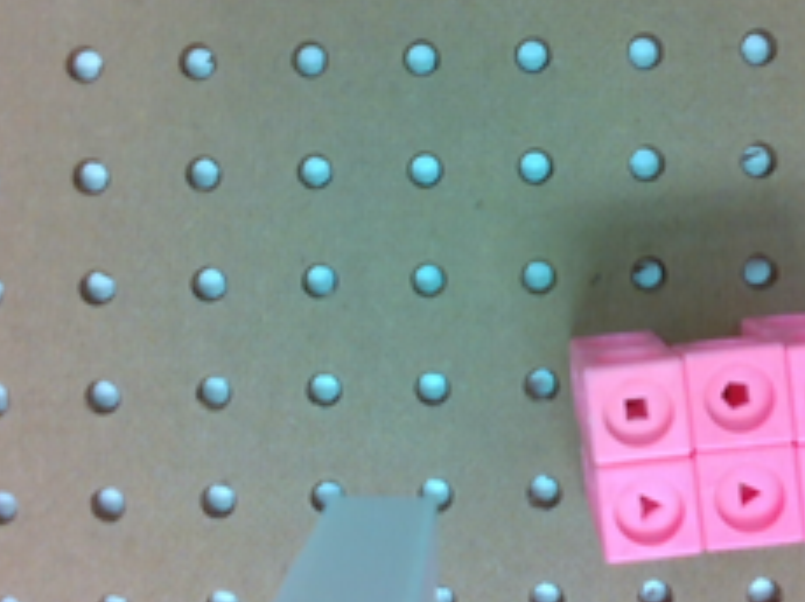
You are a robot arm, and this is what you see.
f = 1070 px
1. I'm wondering whether the small bright-pink plastic building brick located at <642, 505> is less wide than 2in.
Yes.
2. What's the depth to the small bright-pink plastic building brick located at <642, 505>, in inches? No need to be exact.
8in.
